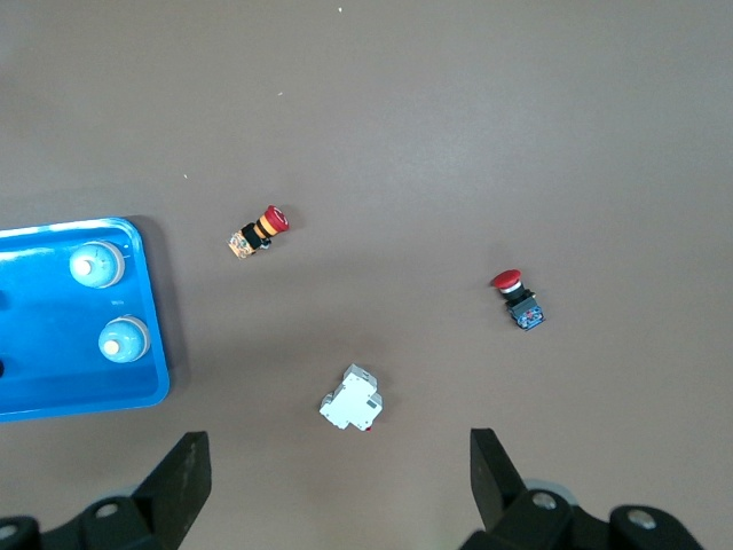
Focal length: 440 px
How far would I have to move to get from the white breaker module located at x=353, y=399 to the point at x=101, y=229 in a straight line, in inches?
15.9 in
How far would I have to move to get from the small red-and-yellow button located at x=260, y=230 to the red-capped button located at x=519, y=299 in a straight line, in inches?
13.8 in
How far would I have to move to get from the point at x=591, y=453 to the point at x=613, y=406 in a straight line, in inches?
3.1 in
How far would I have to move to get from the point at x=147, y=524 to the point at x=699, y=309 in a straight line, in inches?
28.0 in
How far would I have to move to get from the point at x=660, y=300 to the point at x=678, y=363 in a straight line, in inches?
3.8 in
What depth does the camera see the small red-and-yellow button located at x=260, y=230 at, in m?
0.573 m
